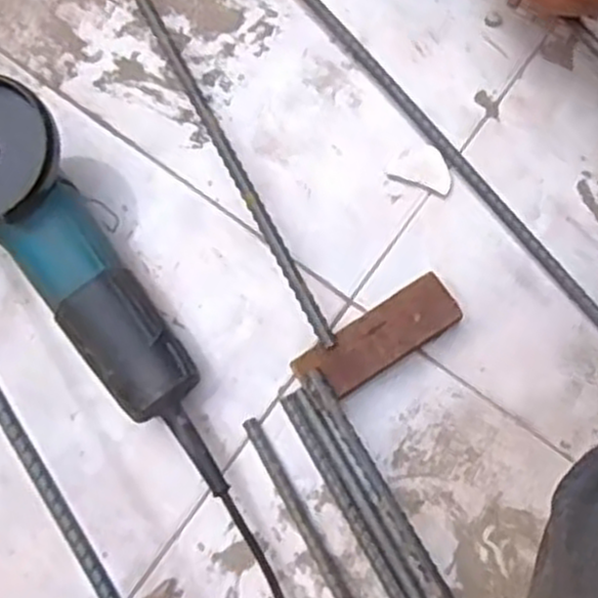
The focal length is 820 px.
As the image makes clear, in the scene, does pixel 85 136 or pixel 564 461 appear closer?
pixel 564 461

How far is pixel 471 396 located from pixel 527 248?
125 millimetres

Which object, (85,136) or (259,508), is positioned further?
(85,136)

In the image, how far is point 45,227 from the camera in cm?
61.4

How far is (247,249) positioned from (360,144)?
0.13 metres

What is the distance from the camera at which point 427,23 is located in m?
0.68

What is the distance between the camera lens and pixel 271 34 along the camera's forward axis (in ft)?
2.28

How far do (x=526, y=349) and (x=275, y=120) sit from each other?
0.28m

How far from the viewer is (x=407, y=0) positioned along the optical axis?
684 millimetres

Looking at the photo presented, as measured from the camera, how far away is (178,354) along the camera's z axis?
2.005 ft

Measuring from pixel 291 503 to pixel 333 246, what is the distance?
0.20m

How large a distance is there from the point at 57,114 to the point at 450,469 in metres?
0.43

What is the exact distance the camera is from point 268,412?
636 millimetres

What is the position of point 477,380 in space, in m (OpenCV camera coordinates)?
(0.139, 0.063, 0.624)

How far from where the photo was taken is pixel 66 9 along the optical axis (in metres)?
0.72

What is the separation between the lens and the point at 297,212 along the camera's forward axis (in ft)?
2.18

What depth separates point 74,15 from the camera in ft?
2.37

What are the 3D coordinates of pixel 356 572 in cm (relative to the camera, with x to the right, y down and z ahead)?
(4.4, 20.0, 61.3)

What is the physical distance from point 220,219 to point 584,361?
1.019 ft

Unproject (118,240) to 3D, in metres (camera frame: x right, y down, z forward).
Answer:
(-0.143, -0.049, 0.679)
